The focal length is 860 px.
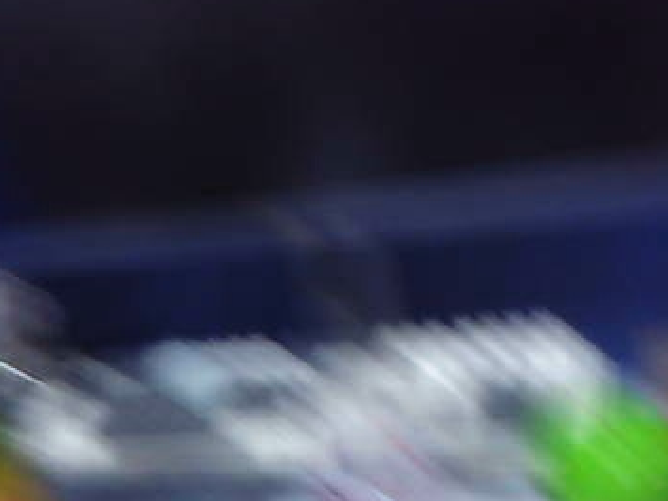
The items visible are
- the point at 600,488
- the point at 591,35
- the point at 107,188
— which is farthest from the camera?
the point at 107,188

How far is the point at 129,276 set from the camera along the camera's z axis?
2.634 ft

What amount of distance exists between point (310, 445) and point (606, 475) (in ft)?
0.707

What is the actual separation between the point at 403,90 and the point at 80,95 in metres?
0.231

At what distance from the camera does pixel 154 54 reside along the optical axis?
0.590 m

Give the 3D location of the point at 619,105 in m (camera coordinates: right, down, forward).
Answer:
(0.166, -0.084, 0.512)

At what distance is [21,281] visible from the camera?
76.0cm

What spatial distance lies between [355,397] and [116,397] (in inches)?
8.63

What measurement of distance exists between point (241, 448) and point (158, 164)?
21.0cm

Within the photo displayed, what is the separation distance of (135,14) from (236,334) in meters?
0.312

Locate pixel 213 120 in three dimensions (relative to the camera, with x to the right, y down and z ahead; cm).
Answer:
(-8.1, -8.7, 59.1)

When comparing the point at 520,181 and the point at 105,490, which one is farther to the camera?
the point at 105,490

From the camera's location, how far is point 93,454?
2.130 feet

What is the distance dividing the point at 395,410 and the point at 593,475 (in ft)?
0.608

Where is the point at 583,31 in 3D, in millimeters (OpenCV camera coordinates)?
(143, -125, 507)

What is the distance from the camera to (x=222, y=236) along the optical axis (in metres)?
0.613

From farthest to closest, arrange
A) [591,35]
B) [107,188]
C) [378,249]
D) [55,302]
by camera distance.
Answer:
1. [55,302]
2. [378,249]
3. [107,188]
4. [591,35]

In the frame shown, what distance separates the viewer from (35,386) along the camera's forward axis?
0.748 meters

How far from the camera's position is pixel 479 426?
56.2 cm

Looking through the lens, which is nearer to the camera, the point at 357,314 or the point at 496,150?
the point at 496,150

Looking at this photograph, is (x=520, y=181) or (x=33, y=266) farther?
(x=33, y=266)

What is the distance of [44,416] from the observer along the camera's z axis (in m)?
0.730

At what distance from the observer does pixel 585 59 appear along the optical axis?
0.511 meters
